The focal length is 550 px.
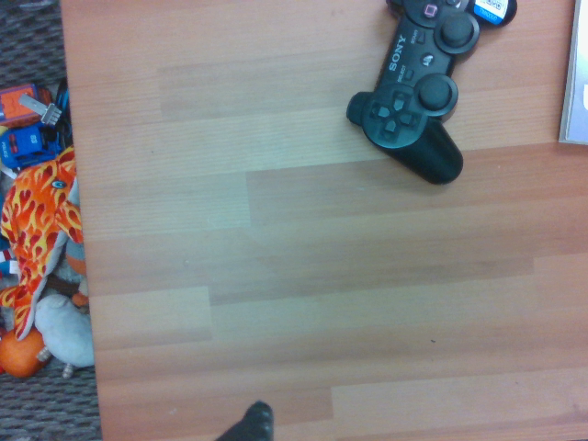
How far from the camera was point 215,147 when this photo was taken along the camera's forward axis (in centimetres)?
37.6

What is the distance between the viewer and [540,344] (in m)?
0.375

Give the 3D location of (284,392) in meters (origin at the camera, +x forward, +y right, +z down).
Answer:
(0.377, -0.006, 0.115)

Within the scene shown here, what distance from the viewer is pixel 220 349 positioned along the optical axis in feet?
1.237

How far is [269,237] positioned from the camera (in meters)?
0.376

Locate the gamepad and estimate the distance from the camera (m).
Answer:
(418, 101), 0.336 m

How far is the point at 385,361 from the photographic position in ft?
1.233

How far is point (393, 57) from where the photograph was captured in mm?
346

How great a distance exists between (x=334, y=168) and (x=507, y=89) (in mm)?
127

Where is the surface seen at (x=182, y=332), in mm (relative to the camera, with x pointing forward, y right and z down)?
(377, -75, 75)

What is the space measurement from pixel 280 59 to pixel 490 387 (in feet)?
0.857

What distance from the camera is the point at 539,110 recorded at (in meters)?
0.375

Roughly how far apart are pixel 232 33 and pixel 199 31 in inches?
0.88

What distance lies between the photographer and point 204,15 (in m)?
0.377

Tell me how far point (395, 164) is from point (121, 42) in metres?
0.202
